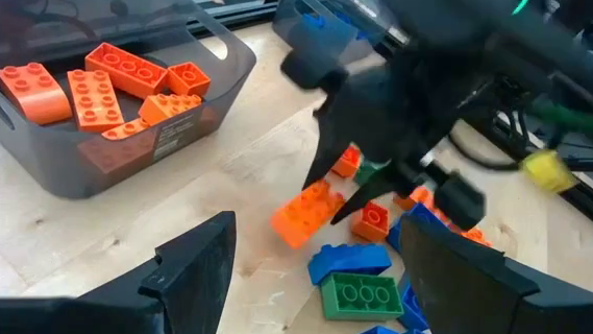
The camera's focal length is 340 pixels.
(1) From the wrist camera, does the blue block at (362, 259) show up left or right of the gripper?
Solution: right
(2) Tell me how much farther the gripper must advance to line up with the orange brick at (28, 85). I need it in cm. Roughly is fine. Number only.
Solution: 17
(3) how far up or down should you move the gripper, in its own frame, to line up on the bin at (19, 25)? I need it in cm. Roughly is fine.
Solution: up: 7
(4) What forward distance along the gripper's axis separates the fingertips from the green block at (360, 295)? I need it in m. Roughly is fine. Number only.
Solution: 0.13
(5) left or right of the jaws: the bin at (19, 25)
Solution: left
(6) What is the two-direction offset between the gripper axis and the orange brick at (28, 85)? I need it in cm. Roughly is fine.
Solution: left: 21; up: 3
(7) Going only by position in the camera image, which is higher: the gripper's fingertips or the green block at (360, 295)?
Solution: the gripper's fingertips
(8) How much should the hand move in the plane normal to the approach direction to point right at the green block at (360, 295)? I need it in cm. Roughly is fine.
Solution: right: 5; down: 13
